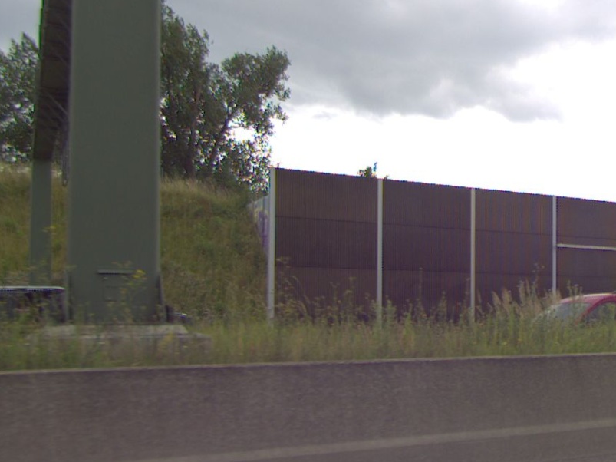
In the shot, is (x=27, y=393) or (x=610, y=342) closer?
(x=27, y=393)

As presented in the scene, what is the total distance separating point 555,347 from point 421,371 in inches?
66.0

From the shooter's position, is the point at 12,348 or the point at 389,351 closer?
the point at 12,348

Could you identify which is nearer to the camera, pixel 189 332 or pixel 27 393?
pixel 27 393

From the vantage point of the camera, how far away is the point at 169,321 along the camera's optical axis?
6.78 metres

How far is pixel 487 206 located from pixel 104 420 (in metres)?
33.1

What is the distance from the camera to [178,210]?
138ft

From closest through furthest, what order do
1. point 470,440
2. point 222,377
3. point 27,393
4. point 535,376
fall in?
1. point 27,393
2. point 222,377
3. point 470,440
4. point 535,376

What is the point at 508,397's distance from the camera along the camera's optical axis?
6419 mm

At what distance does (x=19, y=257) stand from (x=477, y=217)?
20.5m

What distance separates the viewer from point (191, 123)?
7448cm

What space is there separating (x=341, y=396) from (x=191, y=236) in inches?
1358

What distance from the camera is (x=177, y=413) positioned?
5460mm

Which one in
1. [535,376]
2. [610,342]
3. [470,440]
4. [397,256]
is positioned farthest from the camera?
[397,256]

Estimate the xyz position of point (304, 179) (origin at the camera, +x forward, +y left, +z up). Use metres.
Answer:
(33.53, 0.07, 2.10)

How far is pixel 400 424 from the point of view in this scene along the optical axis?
6.02 meters

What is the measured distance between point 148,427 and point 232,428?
571 mm

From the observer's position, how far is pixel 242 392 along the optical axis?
18.5ft

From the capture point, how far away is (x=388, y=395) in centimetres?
604

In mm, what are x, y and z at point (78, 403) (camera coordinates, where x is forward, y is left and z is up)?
(5290, 1480, -1101)

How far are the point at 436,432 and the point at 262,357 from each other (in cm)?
158

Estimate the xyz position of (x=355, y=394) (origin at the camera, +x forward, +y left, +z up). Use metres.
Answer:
(5.94, -0.38, -1.24)

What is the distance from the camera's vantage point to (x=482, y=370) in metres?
6.36
